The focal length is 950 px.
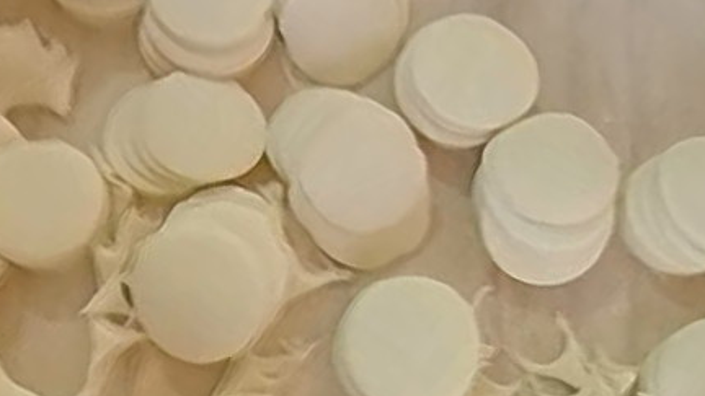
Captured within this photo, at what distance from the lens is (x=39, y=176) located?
457 millimetres

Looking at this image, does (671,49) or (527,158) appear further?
(671,49)

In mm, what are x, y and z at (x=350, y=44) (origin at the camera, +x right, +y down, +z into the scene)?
(-1, -78, 492)

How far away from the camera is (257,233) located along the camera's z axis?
1.430 feet

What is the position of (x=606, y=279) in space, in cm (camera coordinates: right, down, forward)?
(12.5, 4.0, 46.5)

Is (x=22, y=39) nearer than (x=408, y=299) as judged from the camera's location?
No

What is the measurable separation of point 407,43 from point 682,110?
14.5 centimetres

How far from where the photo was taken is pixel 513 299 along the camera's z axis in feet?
1.50

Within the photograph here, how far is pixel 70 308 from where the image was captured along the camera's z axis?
18.20 inches

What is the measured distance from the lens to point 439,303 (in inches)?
16.89

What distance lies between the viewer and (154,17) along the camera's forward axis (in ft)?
1.54

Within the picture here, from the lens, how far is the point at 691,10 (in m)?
0.51

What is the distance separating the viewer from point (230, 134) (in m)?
0.48

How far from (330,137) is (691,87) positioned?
18.7cm

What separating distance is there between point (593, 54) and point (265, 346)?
0.22 metres

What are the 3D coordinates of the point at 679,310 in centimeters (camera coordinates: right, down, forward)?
(15.9, 5.5, 45.5)

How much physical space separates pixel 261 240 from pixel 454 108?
11.1 cm

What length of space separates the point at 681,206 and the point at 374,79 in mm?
168

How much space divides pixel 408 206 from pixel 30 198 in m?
0.18

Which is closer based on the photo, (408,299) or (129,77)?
(408,299)

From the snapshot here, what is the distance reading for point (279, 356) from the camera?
0.45 metres
